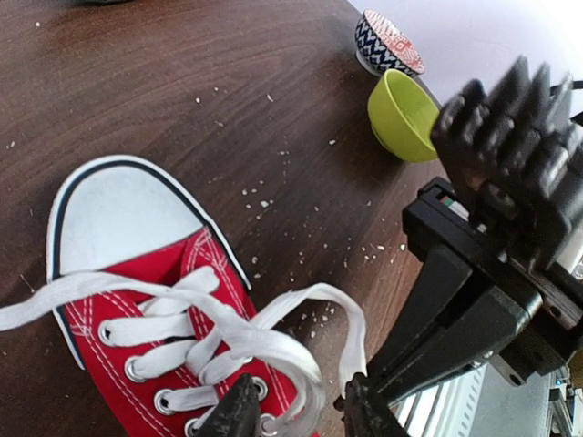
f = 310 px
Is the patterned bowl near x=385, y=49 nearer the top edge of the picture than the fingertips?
yes
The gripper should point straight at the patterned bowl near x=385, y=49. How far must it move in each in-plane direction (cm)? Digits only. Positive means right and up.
9.9, 15.0
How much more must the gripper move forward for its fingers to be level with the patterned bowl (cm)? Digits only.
31.1
